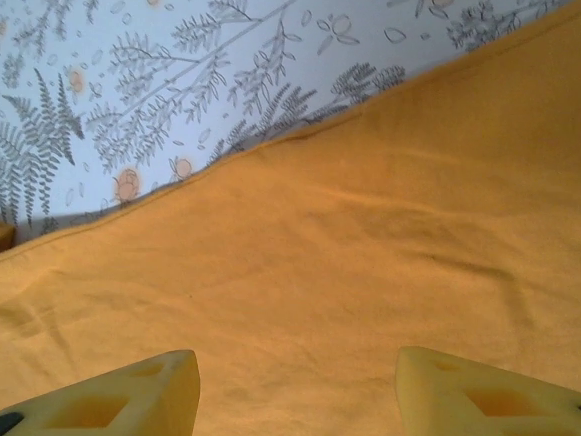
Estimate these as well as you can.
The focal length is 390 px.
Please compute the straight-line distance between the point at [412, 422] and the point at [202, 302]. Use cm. 14.5 centimetres
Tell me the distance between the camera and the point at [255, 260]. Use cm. 19.2 centimetres
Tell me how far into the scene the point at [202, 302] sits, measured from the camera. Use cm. 20.9 centimetres
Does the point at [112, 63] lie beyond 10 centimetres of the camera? yes
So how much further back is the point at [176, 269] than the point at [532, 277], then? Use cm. 7.7 centimetres
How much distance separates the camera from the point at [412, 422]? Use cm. 8.3 centimetres
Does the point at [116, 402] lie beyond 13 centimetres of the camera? no
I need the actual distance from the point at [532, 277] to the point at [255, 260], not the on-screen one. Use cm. 11.7 centimetres
